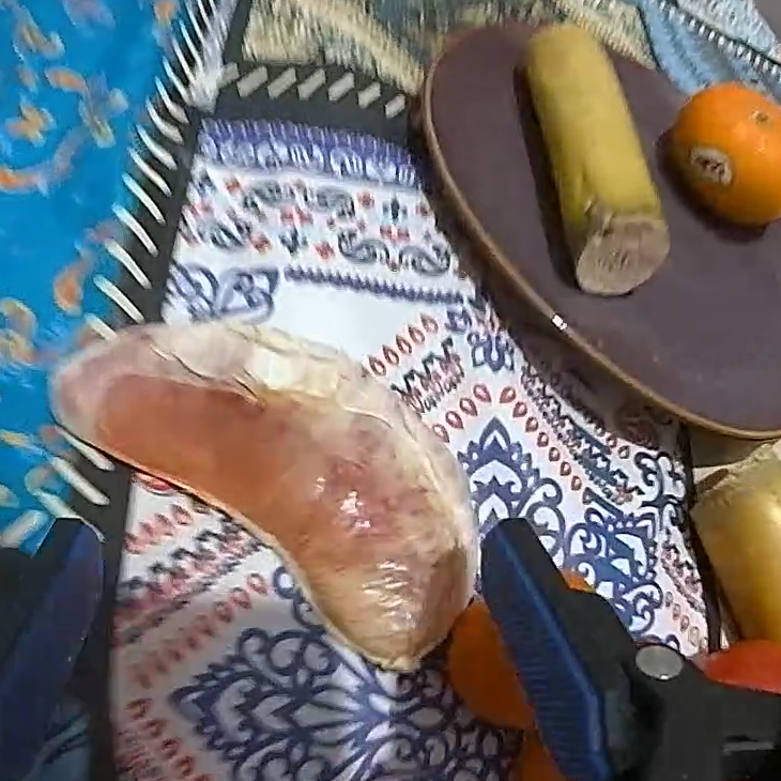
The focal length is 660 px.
Say which is more distant from the camera: the pink pomelo segment or the orange.
=> When the pink pomelo segment and the orange are compared by camera distance, the farther is the orange.
How wide does the hand have to open to take the pink pomelo segment?
=> Measured across, the pink pomelo segment comes to 4 cm.
For the log: distance between the orange at (x=737, y=149) and the dark round plate at (x=719, y=330)?
=> Straight-line distance, the orange to the dark round plate: 7 cm.
Longest visible extent of the pink pomelo segment?
=> Judging from the image, the pink pomelo segment is about 10 cm long.
Give me the depth of the dark round plate.
=> The z-distance from the camera to the dark round plate is 20 cm.
